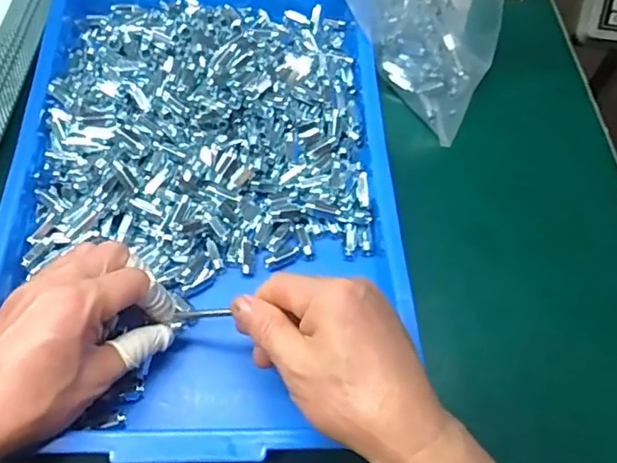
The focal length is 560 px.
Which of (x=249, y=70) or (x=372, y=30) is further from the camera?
(x=372, y=30)

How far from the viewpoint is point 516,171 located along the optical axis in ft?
1.72

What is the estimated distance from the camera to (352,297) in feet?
1.00

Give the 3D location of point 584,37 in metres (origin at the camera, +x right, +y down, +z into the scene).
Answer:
(0.384, -0.273, 0.804)

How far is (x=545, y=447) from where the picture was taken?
0.47 m

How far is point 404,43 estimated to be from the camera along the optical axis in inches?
21.24

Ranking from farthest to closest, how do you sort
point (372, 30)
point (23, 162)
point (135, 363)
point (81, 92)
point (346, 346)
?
point (372, 30)
point (81, 92)
point (23, 162)
point (135, 363)
point (346, 346)

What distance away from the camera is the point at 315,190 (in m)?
0.45

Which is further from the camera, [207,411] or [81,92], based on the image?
[81,92]

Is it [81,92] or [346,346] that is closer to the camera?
[346,346]

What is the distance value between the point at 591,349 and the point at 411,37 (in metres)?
0.32

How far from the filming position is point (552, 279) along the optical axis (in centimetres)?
49.4

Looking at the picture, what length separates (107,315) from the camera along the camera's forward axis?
12.30 inches

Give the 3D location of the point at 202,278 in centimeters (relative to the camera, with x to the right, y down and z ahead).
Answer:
(-7.9, 3.4, 41.0)

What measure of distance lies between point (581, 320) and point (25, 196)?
44.7 centimetres

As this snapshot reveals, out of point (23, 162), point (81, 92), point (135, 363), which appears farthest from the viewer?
point (81, 92)

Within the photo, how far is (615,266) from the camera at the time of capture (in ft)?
1.52

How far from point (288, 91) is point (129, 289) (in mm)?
223

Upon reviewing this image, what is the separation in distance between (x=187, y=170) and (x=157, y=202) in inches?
1.47

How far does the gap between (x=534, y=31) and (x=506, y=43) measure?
3.2cm

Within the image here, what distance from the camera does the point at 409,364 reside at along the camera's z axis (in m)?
0.31

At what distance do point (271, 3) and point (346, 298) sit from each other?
13.94 inches

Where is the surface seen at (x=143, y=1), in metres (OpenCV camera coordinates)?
(-0.160, -0.222, 0.524)
